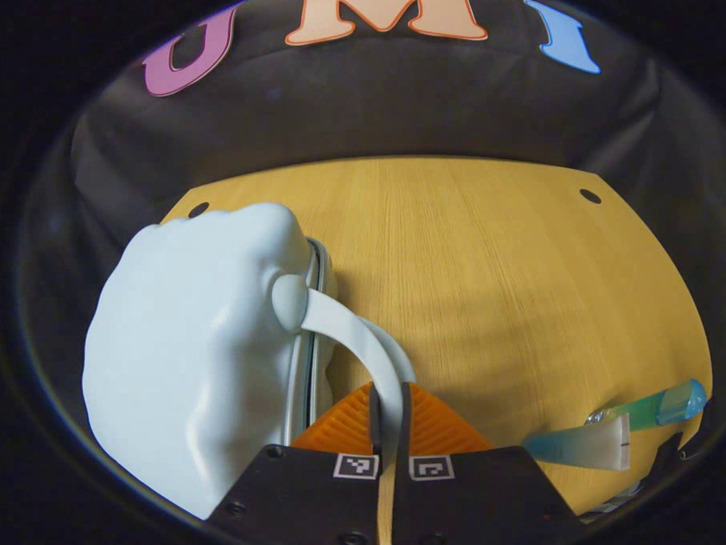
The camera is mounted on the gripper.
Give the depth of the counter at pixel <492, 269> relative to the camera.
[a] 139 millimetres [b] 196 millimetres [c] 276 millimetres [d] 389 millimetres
c
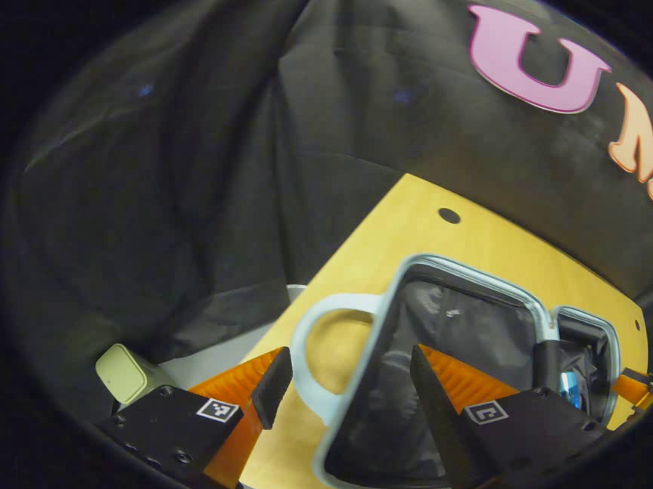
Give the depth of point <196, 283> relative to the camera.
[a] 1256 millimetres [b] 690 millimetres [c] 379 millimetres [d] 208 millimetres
b
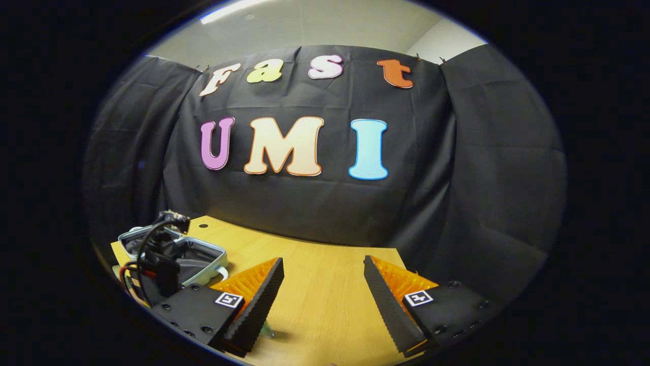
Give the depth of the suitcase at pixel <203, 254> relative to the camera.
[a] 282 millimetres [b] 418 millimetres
b
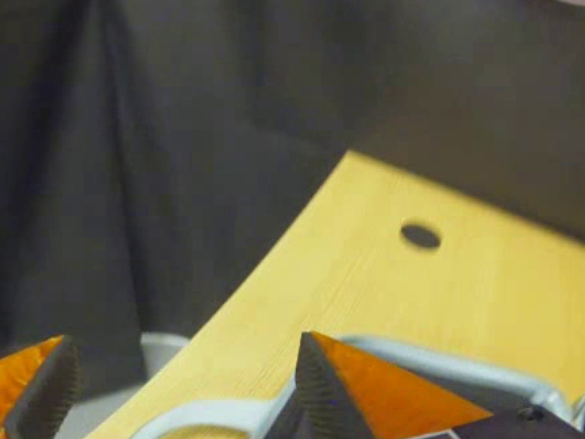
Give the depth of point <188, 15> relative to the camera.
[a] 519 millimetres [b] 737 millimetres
a
